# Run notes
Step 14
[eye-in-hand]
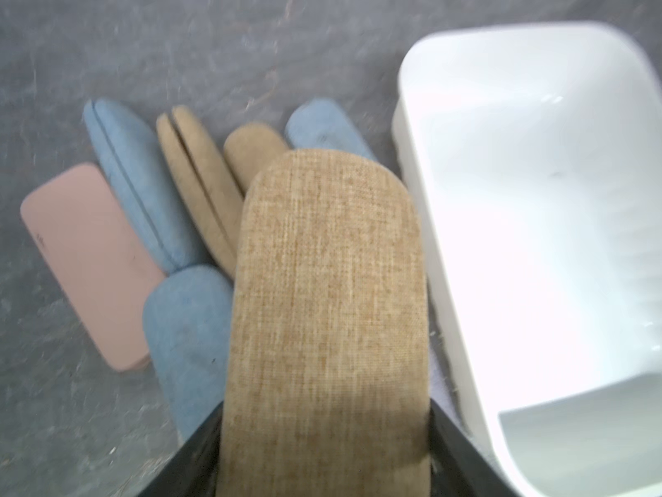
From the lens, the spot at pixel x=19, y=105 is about 0.270 m away.
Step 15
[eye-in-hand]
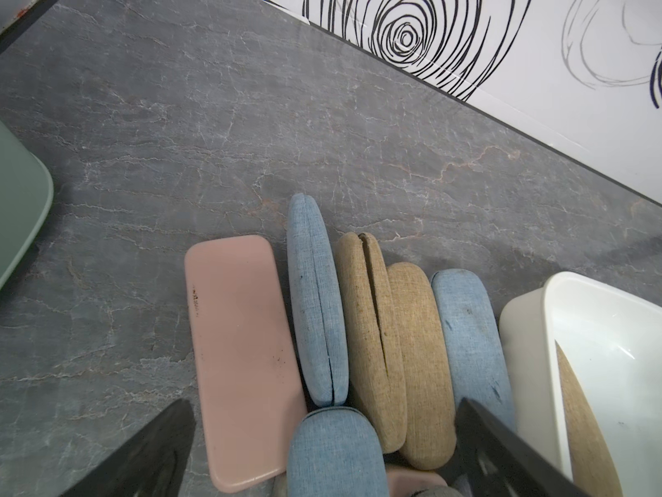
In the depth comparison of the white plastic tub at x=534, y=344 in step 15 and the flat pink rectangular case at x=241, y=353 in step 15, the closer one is the flat pink rectangular case.
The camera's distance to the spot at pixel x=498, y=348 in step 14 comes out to 0.265 m.
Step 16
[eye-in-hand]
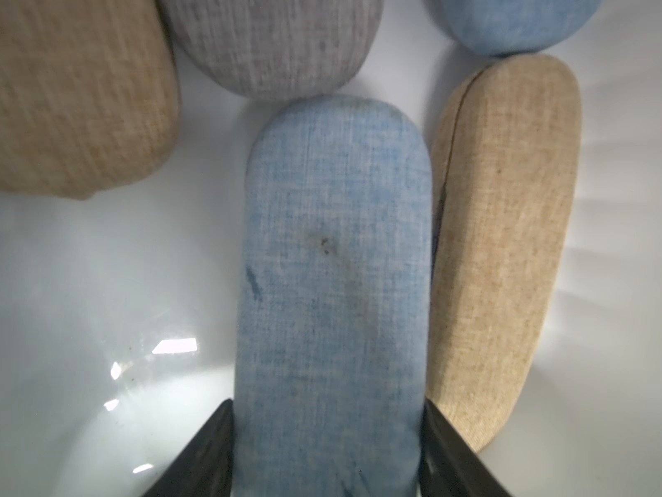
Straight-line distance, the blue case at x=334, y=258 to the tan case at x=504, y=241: 0.065 m.
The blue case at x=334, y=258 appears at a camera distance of 0.079 m.
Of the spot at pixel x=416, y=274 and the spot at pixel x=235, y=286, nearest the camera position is the spot at pixel x=416, y=274.
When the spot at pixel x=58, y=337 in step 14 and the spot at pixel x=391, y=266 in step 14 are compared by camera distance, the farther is the spot at pixel x=58, y=337 in step 14.
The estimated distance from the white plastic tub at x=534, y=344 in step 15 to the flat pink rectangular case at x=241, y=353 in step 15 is 0.263 m.
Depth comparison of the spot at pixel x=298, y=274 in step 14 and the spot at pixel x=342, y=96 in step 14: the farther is the spot at pixel x=342, y=96 in step 14.
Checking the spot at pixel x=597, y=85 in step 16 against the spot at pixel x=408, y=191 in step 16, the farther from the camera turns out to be the spot at pixel x=597, y=85 in step 16.
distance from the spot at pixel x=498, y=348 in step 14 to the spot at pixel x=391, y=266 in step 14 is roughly 0.243 m
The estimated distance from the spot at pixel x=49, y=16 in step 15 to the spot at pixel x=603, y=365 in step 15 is 0.719 m.
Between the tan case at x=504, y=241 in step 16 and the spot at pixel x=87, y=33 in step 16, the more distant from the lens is the tan case at x=504, y=241 in step 16.
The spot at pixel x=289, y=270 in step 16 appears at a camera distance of 0.079 m.
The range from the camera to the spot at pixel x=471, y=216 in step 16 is 0.098 m.
